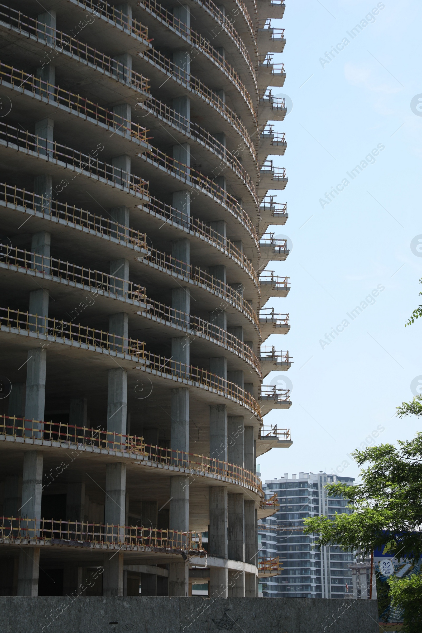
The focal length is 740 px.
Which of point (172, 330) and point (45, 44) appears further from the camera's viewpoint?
point (172, 330)

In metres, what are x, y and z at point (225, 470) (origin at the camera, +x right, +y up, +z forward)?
(0.84, -8.68, 41.62)

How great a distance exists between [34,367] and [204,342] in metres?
12.4

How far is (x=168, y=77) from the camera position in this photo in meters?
41.1

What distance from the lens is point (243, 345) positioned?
158 ft

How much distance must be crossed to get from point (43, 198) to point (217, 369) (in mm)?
16802

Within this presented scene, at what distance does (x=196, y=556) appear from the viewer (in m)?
37.1

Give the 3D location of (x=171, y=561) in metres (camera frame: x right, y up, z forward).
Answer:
(-2.00, -12.40, 37.53)

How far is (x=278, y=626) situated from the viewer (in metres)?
20.6

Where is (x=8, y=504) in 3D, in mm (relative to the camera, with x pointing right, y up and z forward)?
(-10409, -9662, 38125)

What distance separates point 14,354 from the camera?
3334cm

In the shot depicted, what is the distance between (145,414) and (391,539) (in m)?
24.4

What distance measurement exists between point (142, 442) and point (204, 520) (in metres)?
28.5

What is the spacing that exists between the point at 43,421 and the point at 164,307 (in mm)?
10902

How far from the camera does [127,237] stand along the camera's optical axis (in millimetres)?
36406

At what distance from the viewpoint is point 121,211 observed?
37.2 m

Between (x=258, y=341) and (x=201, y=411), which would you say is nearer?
(x=201, y=411)

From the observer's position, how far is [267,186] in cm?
6650

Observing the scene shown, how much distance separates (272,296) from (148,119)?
3037 centimetres

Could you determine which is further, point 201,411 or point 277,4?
point 277,4

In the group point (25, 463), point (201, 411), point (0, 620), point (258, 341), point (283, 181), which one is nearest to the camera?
point (0, 620)

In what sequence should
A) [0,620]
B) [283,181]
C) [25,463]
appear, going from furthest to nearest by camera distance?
[283,181] → [25,463] → [0,620]

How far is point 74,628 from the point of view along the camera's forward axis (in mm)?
18406
